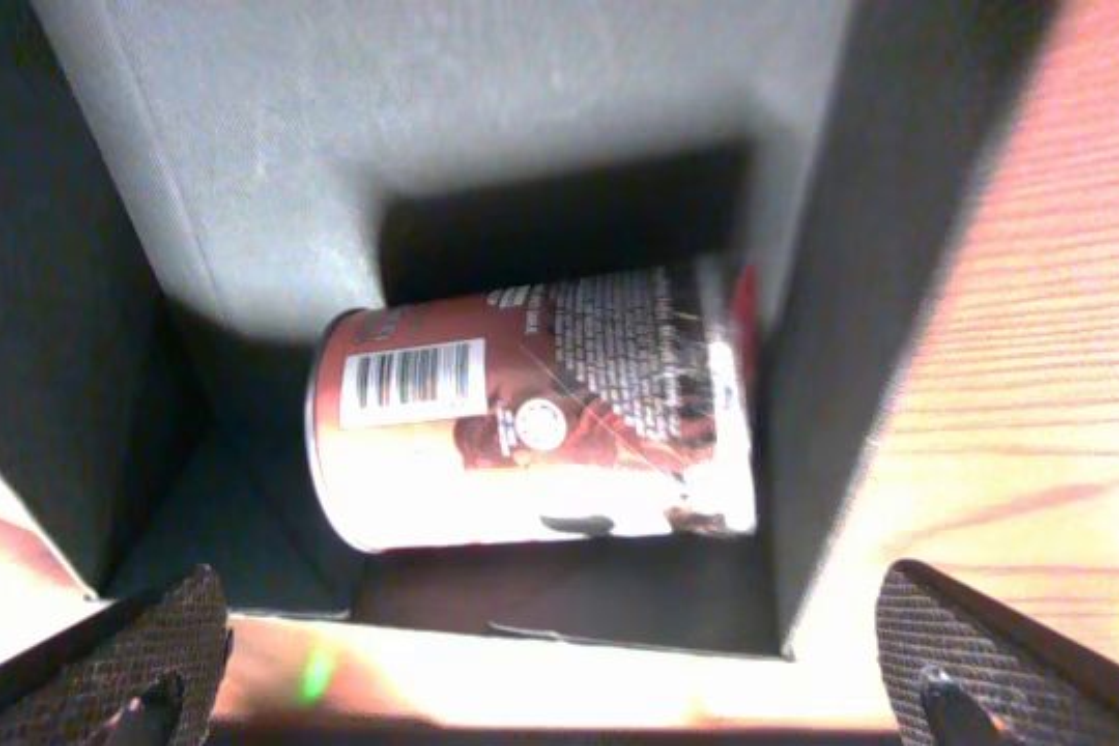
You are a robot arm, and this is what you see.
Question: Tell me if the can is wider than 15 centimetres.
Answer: No.

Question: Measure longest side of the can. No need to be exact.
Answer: 10 centimetres.

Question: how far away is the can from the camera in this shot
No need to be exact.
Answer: 15 centimetres.

